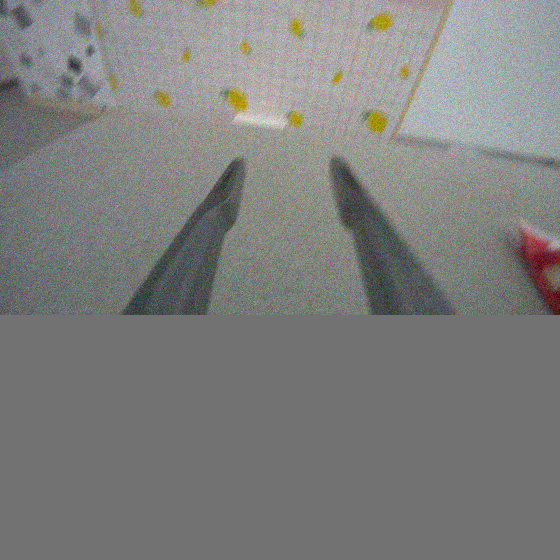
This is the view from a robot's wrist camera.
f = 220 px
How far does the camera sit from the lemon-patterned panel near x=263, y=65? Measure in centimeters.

76.9 centimetres

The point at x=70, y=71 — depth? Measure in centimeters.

85.6 centimetres

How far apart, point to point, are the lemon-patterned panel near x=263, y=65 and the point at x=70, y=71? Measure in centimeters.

80.3 centimetres

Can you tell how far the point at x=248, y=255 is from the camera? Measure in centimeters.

18.8 centimetres

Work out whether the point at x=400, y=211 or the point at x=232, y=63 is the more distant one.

The point at x=232, y=63

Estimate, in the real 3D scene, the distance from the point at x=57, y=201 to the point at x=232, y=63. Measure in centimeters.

67.5 centimetres

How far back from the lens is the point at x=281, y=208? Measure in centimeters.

23.4 centimetres

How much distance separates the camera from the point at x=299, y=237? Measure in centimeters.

20.7 centimetres

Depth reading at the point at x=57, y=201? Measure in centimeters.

21.5 centimetres

